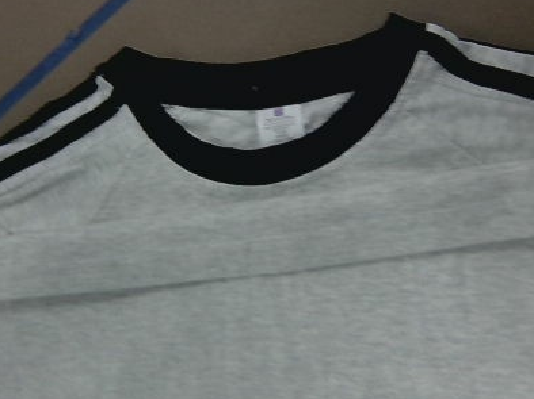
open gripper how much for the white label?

25 millimetres

